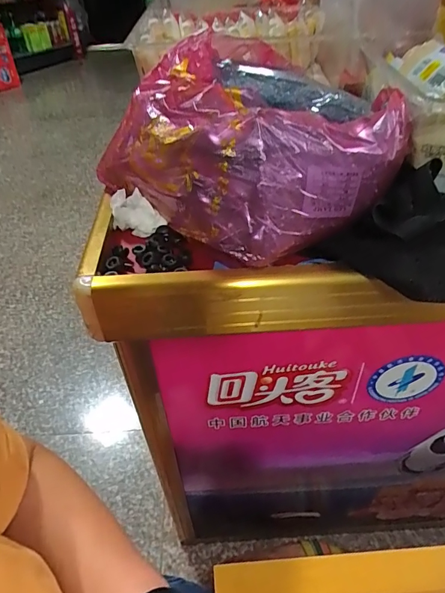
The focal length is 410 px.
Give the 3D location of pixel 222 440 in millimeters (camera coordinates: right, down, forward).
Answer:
(0, 191, 543)

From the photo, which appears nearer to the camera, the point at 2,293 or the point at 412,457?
the point at 412,457

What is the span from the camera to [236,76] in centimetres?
42.0

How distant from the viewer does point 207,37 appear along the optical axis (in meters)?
0.480

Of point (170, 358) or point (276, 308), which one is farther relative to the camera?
point (170, 358)

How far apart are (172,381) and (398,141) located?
1.066 feet

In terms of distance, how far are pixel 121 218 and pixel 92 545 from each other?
29.1 centimetres

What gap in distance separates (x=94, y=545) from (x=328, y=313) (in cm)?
26.0

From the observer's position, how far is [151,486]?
866 mm

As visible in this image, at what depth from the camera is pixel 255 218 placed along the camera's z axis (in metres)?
0.330

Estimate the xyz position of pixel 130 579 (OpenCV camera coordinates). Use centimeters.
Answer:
(-6.2, 18.9, 27.3)

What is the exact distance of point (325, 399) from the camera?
488 millimetres

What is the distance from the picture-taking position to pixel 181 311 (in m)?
0.360

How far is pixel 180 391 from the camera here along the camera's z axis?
1.536ft

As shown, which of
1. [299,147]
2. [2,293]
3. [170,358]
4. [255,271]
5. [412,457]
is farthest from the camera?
[2,293]

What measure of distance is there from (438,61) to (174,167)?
0.273m

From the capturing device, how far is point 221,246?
0.343 metres

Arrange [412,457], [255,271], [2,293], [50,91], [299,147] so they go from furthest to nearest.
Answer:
[50,91], [2,293], [412,457], [255,271], [299,147]

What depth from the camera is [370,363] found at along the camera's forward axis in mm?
451

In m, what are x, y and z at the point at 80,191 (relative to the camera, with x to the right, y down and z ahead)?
(-0.585, -0.434, 1.687)

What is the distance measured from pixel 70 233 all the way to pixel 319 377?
120.1cm

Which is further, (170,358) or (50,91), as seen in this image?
(50,91)

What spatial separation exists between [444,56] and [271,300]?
29.3 centimetres
